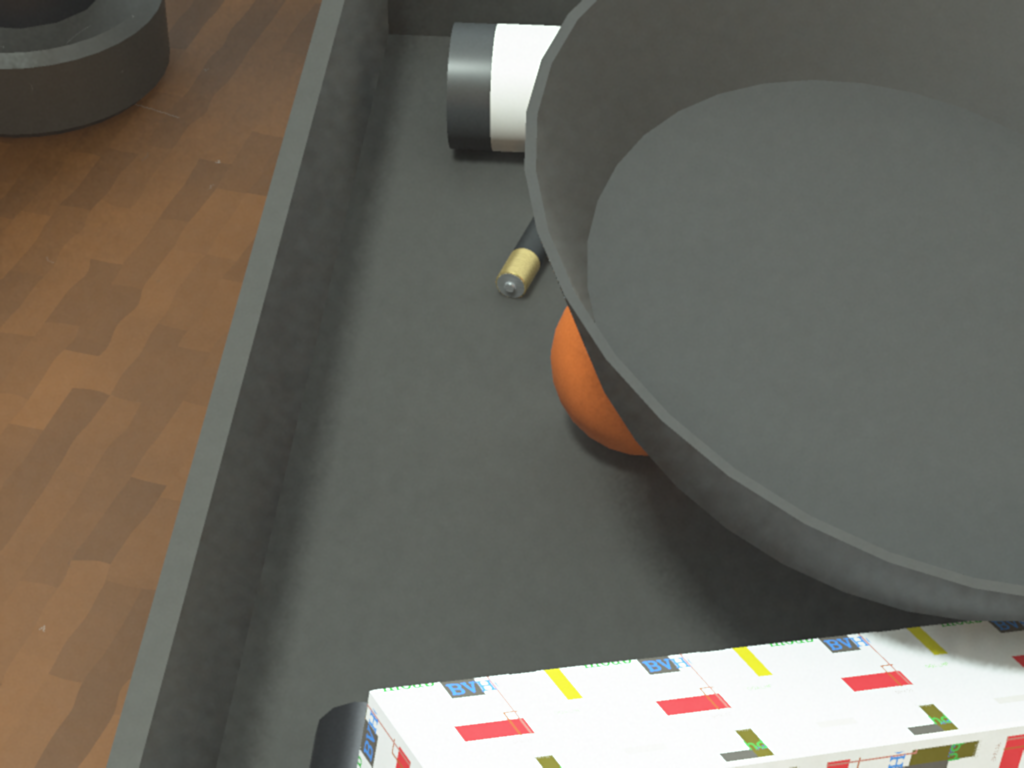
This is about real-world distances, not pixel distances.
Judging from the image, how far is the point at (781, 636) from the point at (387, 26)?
344 mm
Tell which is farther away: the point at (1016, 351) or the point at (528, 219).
The point at (528, 219)
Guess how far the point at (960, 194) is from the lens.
722 mm
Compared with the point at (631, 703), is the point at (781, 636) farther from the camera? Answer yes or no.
Yes
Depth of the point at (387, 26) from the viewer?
935 mm
